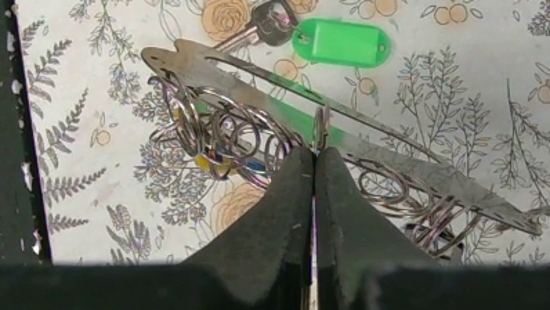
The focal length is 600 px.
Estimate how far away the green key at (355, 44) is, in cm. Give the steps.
Real size ≈ 4.9 cm
Opposite edges: (293, 36), (391, 49)
Apparent size = √((391 - 293)² + (49 - 36)²) = 99 px
Distance from the camera = focal length × real size / apparent size = 600 × 4.9 / 99 = 29.7 cm
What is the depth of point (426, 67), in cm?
29.9
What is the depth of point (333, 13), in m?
0.31
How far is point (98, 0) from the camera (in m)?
0.32
